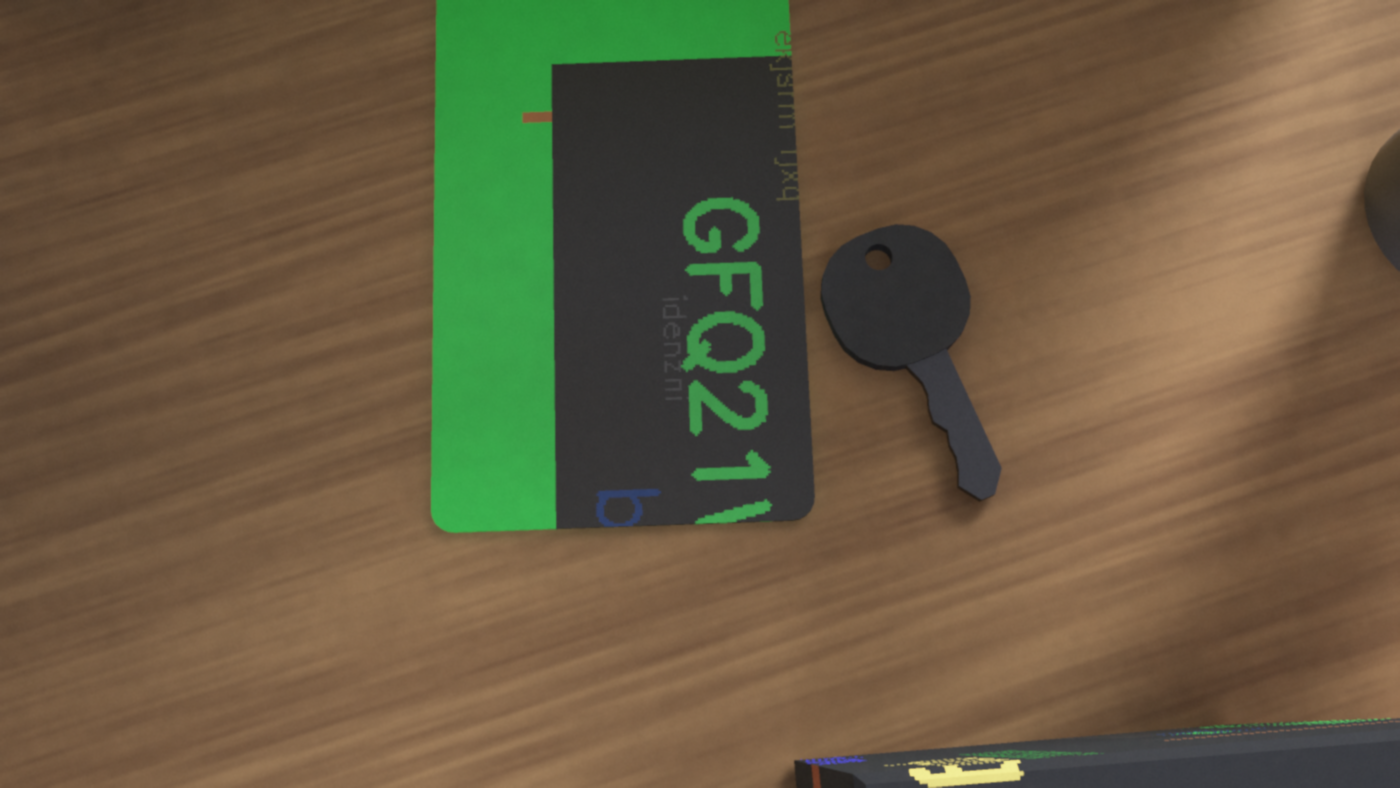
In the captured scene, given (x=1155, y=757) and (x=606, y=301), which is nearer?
(x=1155, y=757)

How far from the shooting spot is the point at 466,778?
0.194m

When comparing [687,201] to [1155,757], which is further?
[687,201]

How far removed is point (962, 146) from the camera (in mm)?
215

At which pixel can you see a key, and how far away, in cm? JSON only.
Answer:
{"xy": [912, 332], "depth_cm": 20.5}

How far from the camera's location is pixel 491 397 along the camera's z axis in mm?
206

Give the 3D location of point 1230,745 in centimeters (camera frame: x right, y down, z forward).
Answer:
(4.0, 2.6, 10.8)

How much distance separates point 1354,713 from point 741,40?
12.9 centimetres

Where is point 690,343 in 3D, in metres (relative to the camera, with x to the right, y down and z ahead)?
(-0.001, -0.007, 0.207)

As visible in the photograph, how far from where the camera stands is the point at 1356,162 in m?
0.213

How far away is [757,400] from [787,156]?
3.8cm

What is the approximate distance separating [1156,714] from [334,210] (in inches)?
5.41

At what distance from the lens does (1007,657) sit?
19.7 cm

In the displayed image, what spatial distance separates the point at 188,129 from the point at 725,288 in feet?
0.279

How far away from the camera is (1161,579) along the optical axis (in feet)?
0.653

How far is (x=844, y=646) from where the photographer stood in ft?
0.648

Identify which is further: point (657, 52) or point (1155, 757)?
point (657, 52)

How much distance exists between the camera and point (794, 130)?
215mm
